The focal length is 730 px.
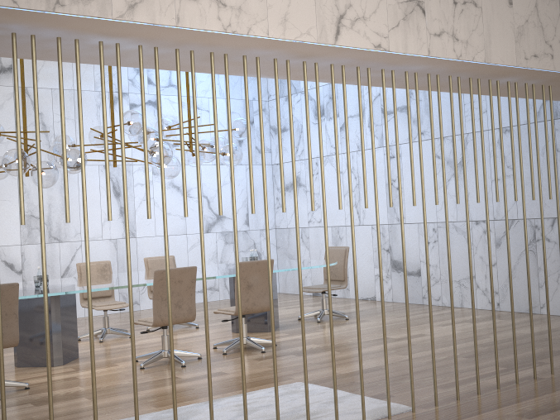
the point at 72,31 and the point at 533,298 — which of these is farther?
the point at 533,298

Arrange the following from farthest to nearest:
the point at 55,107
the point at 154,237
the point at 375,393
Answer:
the point at 154,237, the point at 55,107, the point at 375,393

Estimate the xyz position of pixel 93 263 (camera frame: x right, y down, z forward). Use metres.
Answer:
(-2.52, 0.72, 9.76)

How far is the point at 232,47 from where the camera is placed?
4513 millimetres

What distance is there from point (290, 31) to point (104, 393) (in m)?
3.63

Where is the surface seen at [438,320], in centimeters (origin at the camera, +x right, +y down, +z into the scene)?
(206, 143, 970)

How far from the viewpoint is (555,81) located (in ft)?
21.6

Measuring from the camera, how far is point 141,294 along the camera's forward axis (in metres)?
12.5

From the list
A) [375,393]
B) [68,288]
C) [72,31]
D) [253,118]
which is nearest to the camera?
[72,31]

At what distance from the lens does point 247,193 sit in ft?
45.7

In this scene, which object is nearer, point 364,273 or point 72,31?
point 72,31

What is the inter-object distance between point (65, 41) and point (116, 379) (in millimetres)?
3765

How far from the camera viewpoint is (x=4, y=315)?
250 inches

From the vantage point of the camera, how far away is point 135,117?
7.88 m

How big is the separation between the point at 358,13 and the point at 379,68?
2.52 feet

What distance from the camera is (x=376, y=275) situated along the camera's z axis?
12171 mm

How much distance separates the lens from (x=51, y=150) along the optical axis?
8.19m

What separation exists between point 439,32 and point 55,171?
161 inches

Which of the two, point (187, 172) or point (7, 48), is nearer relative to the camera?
point (7, 48)

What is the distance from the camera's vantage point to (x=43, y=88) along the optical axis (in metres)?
11.6

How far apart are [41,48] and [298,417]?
3.02 meters

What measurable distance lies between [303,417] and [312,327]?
4.35 metres

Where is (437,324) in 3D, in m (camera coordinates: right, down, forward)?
(1.97, 1.44, 9.36)
